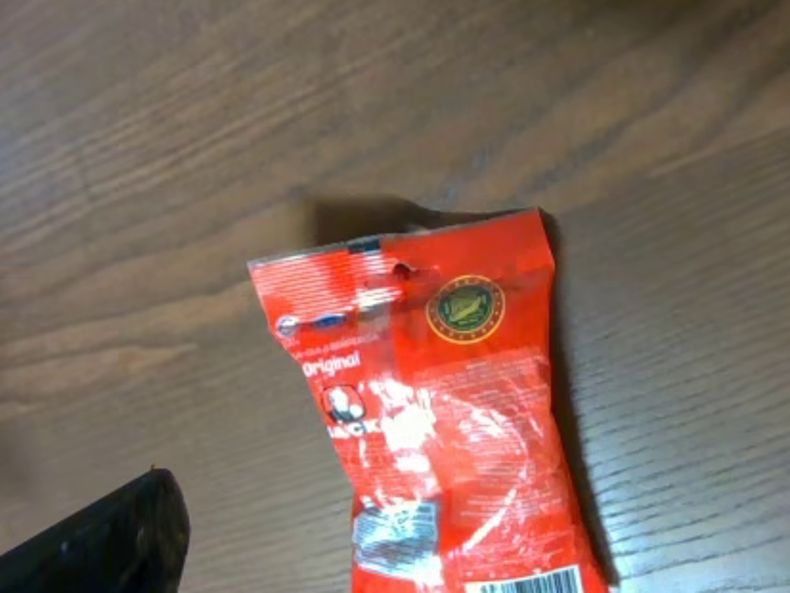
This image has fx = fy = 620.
the packet at (406,314) distance from viewpoint: 23.1 centimeters.
TCP lateral offset to the packet at (406,314): 2.8 centimeters to the left.
